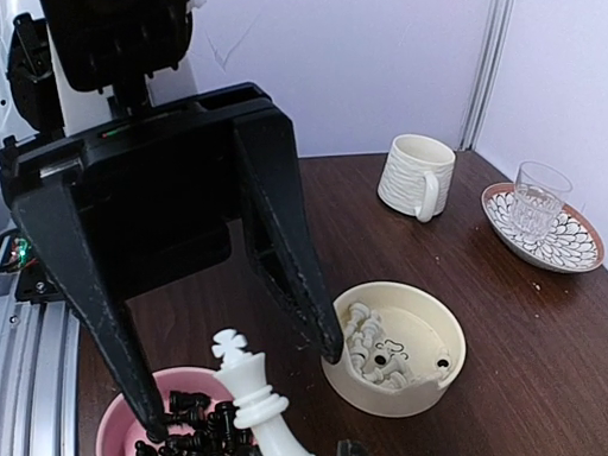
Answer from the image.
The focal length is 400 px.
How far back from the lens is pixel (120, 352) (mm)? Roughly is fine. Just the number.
90
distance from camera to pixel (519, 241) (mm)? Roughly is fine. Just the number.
513
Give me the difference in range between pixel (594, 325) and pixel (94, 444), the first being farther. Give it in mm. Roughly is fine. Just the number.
151
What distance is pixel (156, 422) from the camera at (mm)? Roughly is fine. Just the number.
87
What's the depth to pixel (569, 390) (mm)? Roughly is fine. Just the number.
330
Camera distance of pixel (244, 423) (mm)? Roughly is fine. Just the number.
81
